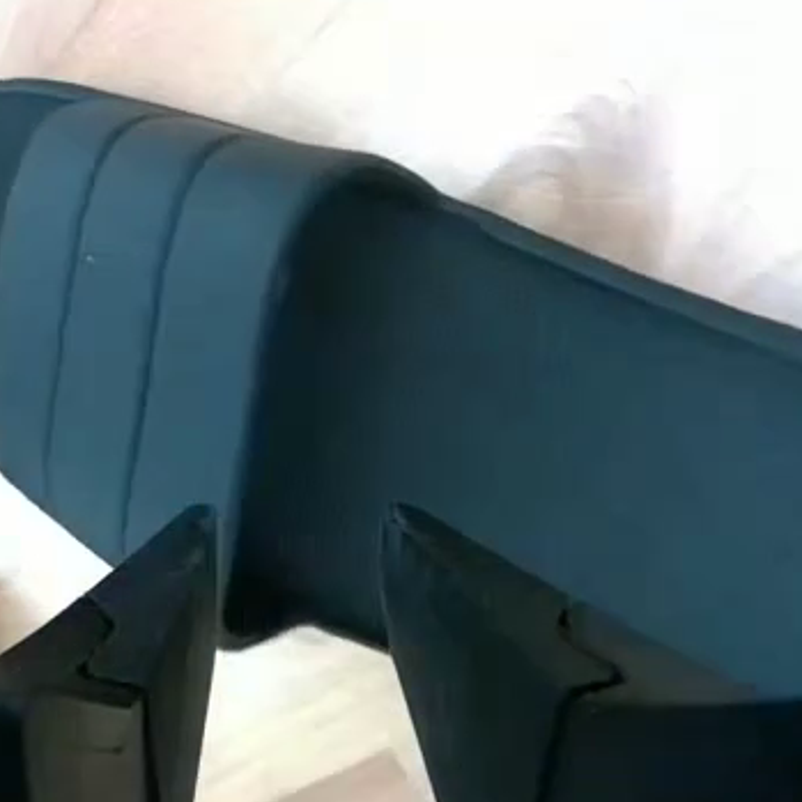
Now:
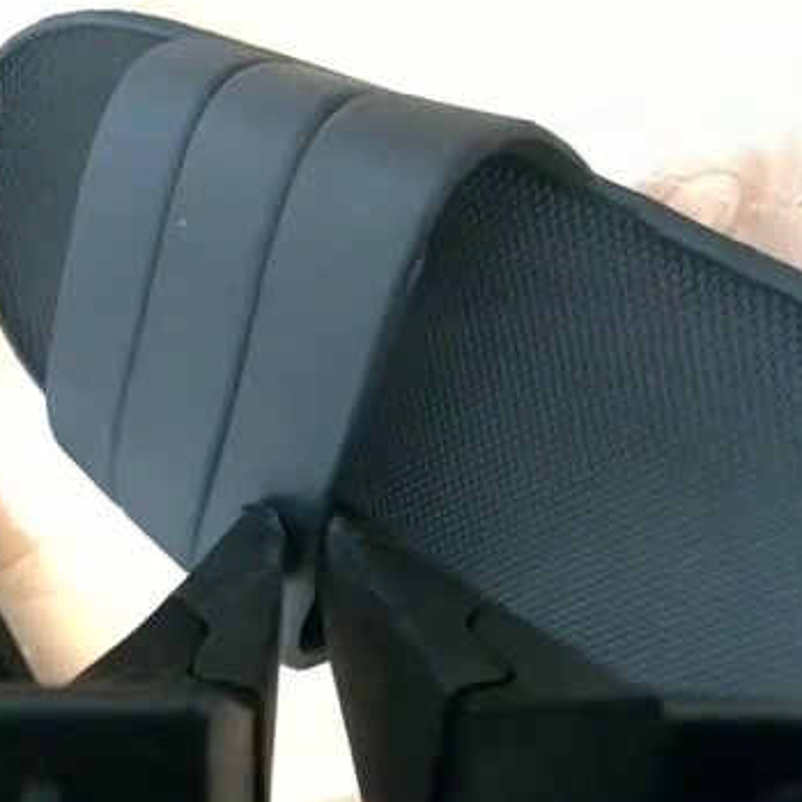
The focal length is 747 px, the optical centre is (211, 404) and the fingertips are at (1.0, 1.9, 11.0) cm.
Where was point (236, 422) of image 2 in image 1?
[141, 430]
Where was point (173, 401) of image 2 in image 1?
[88, 420]
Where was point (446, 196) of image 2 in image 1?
[303, 218]
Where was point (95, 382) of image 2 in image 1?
[21, 414]
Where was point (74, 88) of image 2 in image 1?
out of view
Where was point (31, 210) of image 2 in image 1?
out of view
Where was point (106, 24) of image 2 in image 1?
[15, 91]
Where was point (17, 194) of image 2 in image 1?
out of view
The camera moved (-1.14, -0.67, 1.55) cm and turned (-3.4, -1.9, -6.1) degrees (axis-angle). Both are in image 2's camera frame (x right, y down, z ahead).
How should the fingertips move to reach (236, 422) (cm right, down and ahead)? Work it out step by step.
In image 1: (141, 430)
Lens distortion: small
Without the rotation = (141, 430) rotated by (3.4, 1.9, 6.1) degrees = (166, 379)
Parallax in x = 166 − 236 = -70 px
Pixels from centre = 166 − 211 = -45 px
Depth = (focal length × move right − pixels from centre × move ahead) ÷ parallax = (747 × (-1.14) − (-45) × 1.55) ÷ (-70) = (-851.58 − (-69.75)) ÷ (-70) = -781.83 ÷ (-70) = 11.2 cm
Right of the camera = (x − centre x) × depth ÷ focal length = (236 − 211) × 11.2 ÷ 747 = 0.4 cm
Down from the camera = (y − centre y) × depth ÷ focal length = (422 − 404) × 11.2 ÷ 747 = 0.3 cm
Offset = (right, down, depth) − fingertips = (0.4, 0.3, 11.2) − (1.0, 1.9, 11.0) = (-0.6, -1.6, 0.2) cm
Between the fingers? maybe
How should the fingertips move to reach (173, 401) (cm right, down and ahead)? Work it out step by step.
In image 1: (88, 420)
Lens distortion: small
Without the rotation = (88, 420) rotated by (3.4, 1.9, 6.1) degrees = (115, 364)
Parallax in x = 115 − 173 = -58 px
Pixels from centre = 115 − 211 = -96 px
Depth = (focal length × move right − pixels from centre × move ahead) ÷ parallax = (747 × (-1.14) − (-96) × 1.55) ÷ (-58) = (-851.58 − (-148.8)) ÷ (-58) = -702.78 ÷ (-58) = 12.1 cm
Right of the camera = (x − centre x) × depth ÷ focal length = (173 − 211) × 12.1 ÷ 747 = -0.6 cm
Down from the camera = (y − centre y) × depth ÷ focal length = (401 − 404) × 12.1 ÷ 747 = 0.0 cm
Offset = (right, down, depth) − fingertips = (-0.6, 0.0, 12.1) − (1.0, 1.9, 11.0) = (-1.6, -1.9, 1.1) cm
Between the fingers? no
